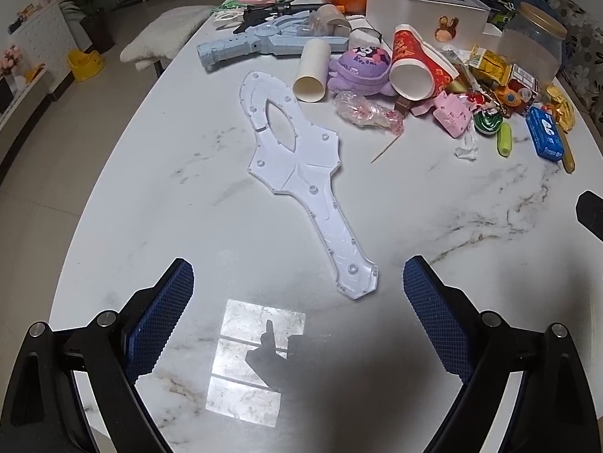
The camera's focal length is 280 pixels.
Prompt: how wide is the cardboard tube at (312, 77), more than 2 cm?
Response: yes

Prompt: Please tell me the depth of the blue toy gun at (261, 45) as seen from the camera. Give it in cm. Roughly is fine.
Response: 38 cm

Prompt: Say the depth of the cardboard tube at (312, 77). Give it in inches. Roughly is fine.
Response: 12 in

